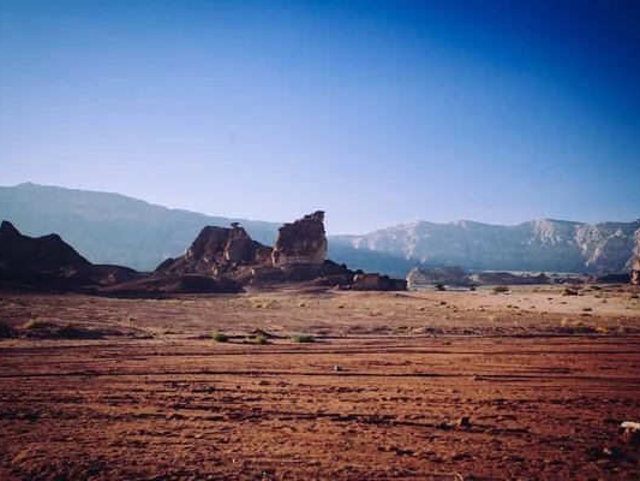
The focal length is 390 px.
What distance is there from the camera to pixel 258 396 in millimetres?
7775

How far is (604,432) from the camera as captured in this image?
229 inches

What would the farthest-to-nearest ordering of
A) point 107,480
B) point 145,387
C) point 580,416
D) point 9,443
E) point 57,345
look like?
point 57,345 → point 145,387 → point 580,416 → point 9,443 → point 107,480

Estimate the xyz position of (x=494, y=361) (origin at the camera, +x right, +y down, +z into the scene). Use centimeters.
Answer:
(520, 362, 1150)

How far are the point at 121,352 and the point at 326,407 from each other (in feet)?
28.3

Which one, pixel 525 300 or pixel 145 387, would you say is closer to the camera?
pixel 145 387

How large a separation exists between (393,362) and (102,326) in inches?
618

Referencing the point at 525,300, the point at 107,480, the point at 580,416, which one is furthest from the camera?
the point at 525,300

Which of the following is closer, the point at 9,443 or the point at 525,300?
the point at 9,443

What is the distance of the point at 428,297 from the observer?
56.4 m

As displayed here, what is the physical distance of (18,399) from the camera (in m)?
7.32

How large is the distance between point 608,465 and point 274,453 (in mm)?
4206

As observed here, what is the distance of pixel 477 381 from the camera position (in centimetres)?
893

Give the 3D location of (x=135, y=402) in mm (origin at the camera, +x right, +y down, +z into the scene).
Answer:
(-3378, 2970, 7303)

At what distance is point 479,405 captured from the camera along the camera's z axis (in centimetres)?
711

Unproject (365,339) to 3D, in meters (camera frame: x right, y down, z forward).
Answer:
(2.04, 4.42, 17.32)

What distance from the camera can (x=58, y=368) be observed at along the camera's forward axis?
10.1m

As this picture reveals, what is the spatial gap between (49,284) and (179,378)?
180 feet

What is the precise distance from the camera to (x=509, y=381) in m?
8.92

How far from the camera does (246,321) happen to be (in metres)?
24.8

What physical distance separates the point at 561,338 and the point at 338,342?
33.1 ft

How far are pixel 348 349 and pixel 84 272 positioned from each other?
7004 centimetres

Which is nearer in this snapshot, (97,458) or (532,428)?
(97,458)
